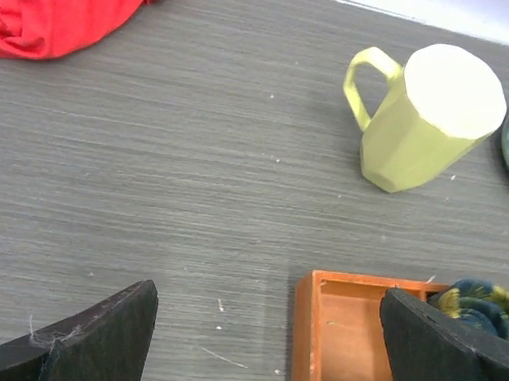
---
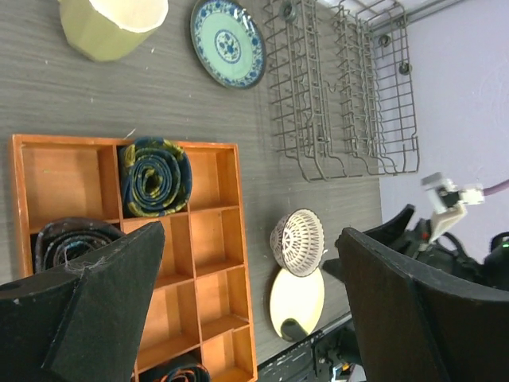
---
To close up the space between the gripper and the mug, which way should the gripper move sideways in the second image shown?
left
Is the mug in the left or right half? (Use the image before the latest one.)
right
